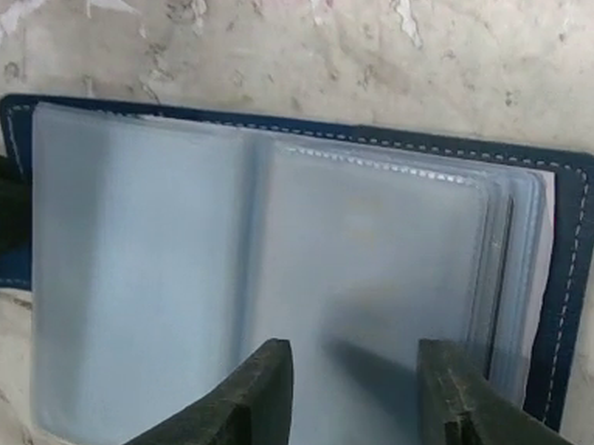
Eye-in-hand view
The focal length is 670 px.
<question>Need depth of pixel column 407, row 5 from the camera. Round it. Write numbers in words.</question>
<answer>fifteen centimetres</answer>
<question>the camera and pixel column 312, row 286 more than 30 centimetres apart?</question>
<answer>no</answer>
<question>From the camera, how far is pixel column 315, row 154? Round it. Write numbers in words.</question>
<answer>sixteen centimetres</answer>
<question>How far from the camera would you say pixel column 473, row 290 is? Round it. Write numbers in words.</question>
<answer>fourteen centimetres</answer>
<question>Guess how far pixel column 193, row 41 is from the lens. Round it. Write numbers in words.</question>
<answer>eighteen centimetres</answer>
